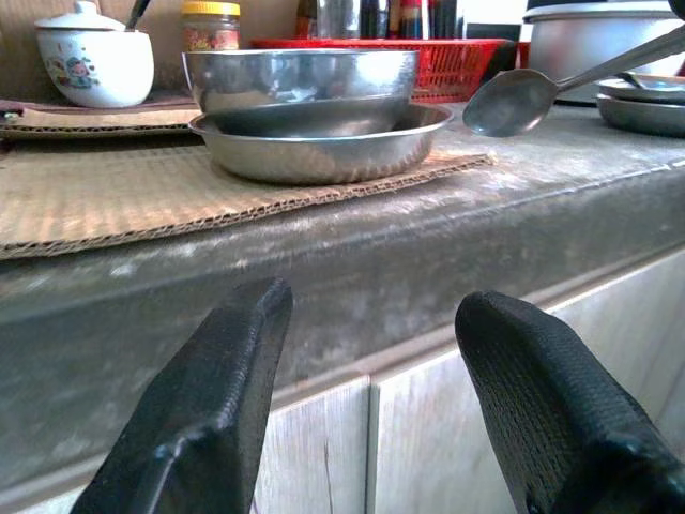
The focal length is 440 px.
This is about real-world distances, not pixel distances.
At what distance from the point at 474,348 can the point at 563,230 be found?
226mm

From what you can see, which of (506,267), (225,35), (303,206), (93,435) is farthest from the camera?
(225,35)

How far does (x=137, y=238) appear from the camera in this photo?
7.03 inches

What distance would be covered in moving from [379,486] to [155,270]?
8.72 inches

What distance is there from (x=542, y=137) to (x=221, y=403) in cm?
42.5

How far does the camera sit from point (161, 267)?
0.173 meters

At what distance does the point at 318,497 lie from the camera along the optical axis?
10.79 inches

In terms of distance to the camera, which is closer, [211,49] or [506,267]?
[506,267]

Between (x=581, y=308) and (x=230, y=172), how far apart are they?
0.281 m

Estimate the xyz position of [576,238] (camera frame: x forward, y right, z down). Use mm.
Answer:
(297, 160, -13)

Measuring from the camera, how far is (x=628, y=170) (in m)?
0.310

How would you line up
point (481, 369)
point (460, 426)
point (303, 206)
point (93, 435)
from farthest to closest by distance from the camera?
1. point (460, 426)
2. point (303, 206)
3. point (93, 435)
4. point (481, 369)

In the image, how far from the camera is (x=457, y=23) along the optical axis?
1.988ft

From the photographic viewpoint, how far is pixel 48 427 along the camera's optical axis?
16.7cm

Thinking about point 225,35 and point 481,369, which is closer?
point 481,369

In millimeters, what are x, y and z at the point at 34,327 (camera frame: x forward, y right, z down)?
(149, -106, 24)

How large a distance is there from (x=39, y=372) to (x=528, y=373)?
165 mm

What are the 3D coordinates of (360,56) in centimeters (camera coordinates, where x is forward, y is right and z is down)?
(22.6, 0.9, -10.5)

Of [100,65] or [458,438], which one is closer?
[458,438]

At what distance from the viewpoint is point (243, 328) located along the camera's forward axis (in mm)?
74

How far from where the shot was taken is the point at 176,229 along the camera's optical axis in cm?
18.5

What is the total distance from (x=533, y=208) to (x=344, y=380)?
15.0cm

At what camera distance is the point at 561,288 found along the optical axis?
0.316 metres
